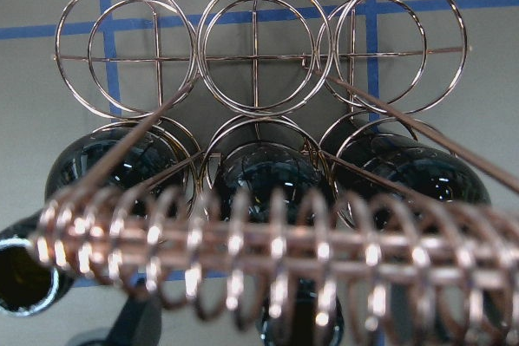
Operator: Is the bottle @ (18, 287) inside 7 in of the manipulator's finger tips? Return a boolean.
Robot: true
